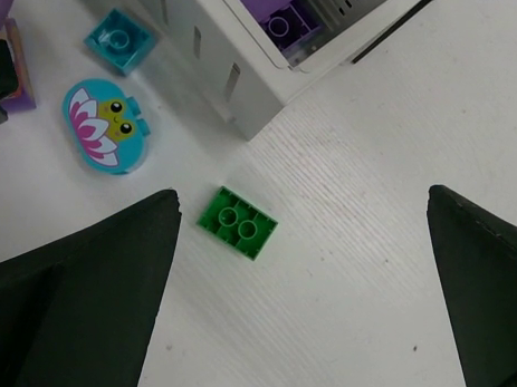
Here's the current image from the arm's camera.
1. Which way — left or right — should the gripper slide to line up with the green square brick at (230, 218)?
Left
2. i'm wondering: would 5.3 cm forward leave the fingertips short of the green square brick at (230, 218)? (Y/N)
Y
